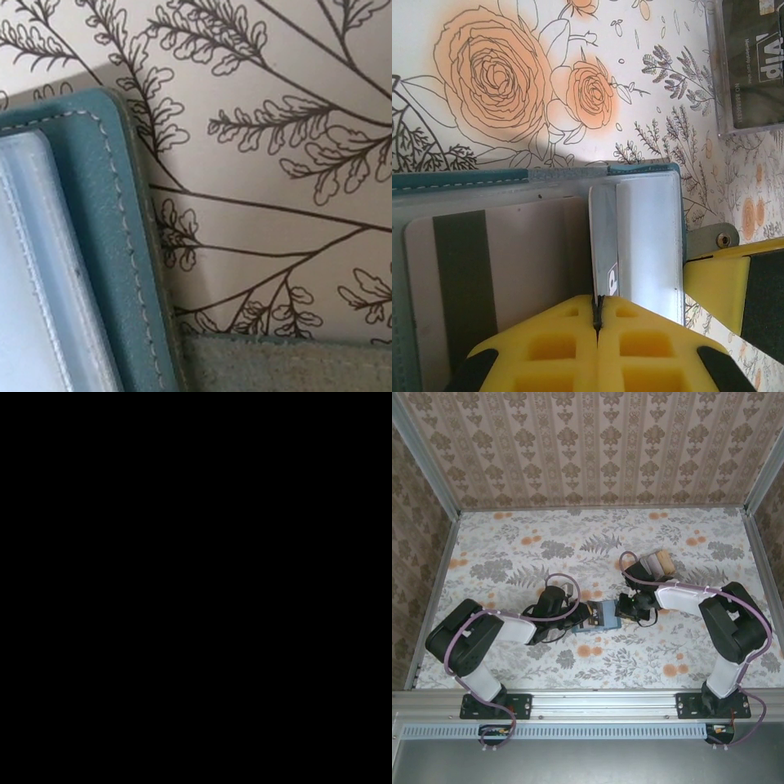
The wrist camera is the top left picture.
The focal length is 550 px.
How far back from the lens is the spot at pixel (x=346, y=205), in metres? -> 0.073 metres
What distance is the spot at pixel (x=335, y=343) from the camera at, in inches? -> 3.1 inches
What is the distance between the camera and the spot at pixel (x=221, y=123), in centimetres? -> 7.8 centimetres
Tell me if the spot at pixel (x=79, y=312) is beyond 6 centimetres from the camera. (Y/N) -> Y
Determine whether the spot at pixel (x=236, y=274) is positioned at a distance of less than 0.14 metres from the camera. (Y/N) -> Y
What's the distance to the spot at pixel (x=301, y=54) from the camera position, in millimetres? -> 71 millimetres
